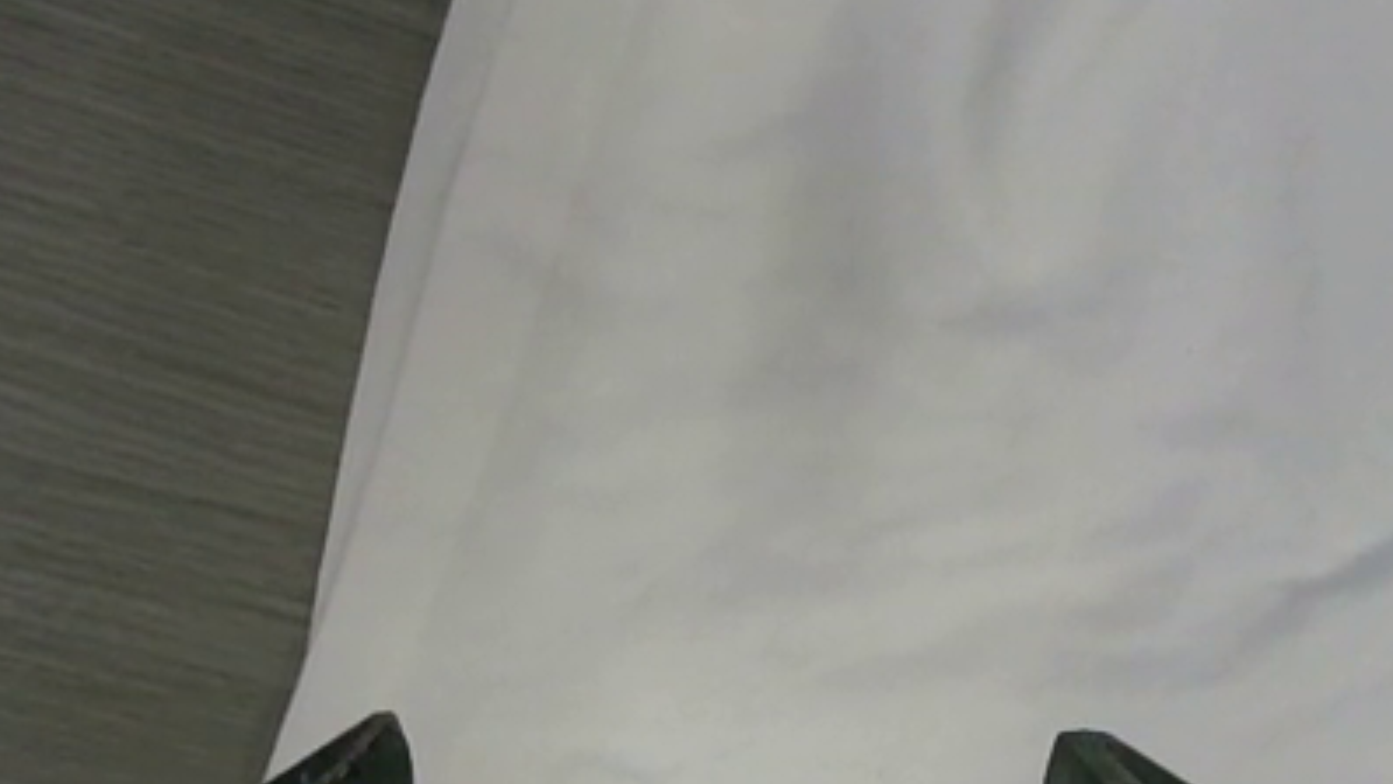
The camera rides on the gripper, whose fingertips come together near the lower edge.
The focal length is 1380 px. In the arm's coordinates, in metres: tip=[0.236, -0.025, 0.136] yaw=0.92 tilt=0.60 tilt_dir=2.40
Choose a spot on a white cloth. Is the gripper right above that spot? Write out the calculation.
White cloth: pixel (1191, 246)
Going straight down, the gripper lands at: (705, 504)
Gap right in the image ≈ 0.092 m
Gap up in the image ≈ 0.050 m
Image right, in the arm's axes = (cos(yaw), sin(yaw)) = (cos(0.92), sin(0.92)) = (0.606, 0.796)
Image up, in the arm's axes = (-sin(yaw), cos(yaw)) = (-0.796, 0.606)
Move = gap right × image right + gap up × image up = 0.092 × (0.606, 0.796) + 0.050 × (-0.796, 0.606) = (0.016, 0.104) m
Target = tip + move = (0.236, -0.025) + (0.016, 0.104) = (0.252, 0.079) m
Length of the move = √(0.016² + 0.104²) = 0.105 m
Lined up (within 0.02 m)? 0.105 ≥ 0.02, so no
